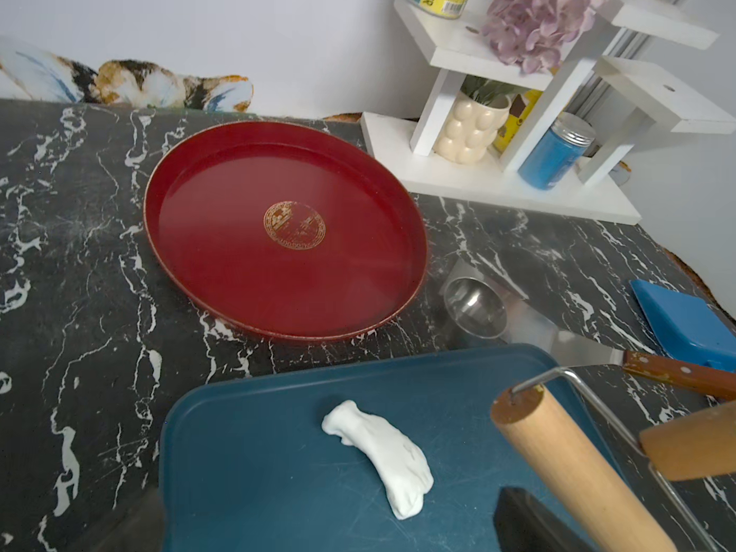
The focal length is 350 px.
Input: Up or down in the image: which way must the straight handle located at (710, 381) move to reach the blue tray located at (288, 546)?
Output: down
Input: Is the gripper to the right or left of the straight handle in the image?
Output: left
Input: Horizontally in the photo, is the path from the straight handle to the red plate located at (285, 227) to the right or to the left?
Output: left
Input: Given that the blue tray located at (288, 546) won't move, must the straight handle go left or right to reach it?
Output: left
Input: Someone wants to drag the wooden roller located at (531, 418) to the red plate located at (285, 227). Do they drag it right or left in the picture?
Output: left
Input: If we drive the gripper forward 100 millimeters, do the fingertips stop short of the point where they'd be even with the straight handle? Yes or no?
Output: yes
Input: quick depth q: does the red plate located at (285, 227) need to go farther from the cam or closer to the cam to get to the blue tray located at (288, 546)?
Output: closer
